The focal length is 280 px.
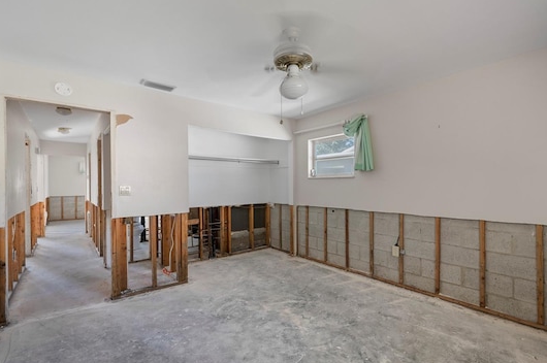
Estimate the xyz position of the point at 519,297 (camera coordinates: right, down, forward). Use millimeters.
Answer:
(2454, 1157, 2649)

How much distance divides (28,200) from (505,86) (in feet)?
24.7

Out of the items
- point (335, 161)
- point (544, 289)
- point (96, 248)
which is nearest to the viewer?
point (544, 289)

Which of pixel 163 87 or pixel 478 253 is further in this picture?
pixel 163 87

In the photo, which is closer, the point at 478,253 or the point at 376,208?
the point at 478,253

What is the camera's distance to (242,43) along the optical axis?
8.28ft

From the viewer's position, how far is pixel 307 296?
11.1ft

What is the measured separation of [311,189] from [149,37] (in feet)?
11.2

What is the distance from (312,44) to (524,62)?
6.84ft

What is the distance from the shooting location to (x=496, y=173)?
2815 millimetres

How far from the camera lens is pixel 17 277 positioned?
410 centimetres

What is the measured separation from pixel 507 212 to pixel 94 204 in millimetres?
6949

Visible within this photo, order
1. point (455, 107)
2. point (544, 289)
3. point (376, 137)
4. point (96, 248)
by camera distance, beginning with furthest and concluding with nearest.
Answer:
1. point (96, 248)
2. point (376, 137)
3. point (455, 107)
4. point (544, 289)

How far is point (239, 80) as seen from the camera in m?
3.39

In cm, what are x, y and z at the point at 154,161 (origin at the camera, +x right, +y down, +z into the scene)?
(-154, -26, 374)

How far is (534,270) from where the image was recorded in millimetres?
2578

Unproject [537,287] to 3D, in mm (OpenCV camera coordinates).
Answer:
(2529, 1015, 2545)

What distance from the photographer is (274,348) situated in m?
2.31

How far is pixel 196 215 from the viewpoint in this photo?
5397 millimetres

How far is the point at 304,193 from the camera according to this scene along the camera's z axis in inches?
205

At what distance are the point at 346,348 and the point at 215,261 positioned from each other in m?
3.29

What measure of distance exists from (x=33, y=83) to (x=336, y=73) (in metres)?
3.19

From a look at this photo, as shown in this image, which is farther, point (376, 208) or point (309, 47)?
point (376, 208)
